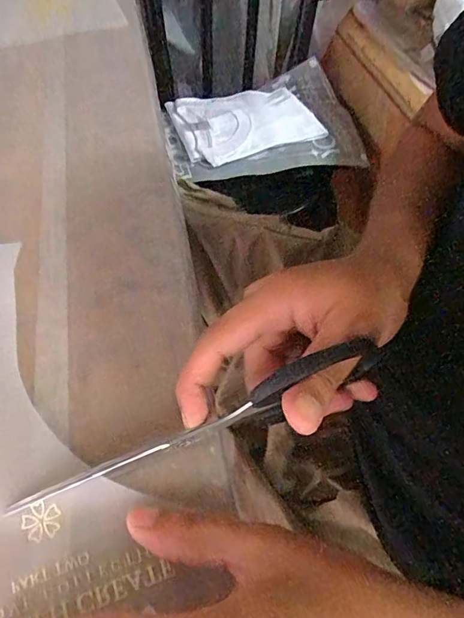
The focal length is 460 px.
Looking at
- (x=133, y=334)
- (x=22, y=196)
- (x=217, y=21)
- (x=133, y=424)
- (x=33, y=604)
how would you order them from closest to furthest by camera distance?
1. (x=33, y=604)
2. (x=133, y=424)
3. (x=133, y=334)
4. (x=22, y=196)
5. (x=217, y=21)

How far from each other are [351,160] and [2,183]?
0.68 meters

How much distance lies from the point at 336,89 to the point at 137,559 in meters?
0.97

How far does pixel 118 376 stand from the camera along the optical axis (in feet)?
0.83

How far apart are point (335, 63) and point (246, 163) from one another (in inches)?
13.24

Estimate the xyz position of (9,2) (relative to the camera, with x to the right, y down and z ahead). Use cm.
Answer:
(-23.9, -32.9, 49.2)

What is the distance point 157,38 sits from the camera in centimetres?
90.4

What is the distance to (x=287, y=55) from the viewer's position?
98.7 cm

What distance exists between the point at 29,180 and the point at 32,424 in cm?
18.9

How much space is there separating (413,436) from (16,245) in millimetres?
349

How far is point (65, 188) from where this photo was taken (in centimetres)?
33.0

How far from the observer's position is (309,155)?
2.787 feet

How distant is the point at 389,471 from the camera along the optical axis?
1.276 ft

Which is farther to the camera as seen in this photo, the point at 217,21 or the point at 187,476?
the point at 217,21

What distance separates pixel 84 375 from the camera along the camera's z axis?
9.83 inches

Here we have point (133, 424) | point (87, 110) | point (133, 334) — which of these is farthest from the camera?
point (87, 110)

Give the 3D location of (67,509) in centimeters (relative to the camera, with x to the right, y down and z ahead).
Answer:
(-7.5, 9.1, 20.8)

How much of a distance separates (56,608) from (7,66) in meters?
0.43

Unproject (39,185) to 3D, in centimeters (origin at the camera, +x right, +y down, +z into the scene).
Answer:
(-13.9, -8.9, 33.2)

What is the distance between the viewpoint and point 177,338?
268 millimetres

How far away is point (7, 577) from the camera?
0.641 feet

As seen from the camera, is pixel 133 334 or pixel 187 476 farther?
pixel 133 334

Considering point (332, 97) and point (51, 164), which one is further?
point (332, 97)
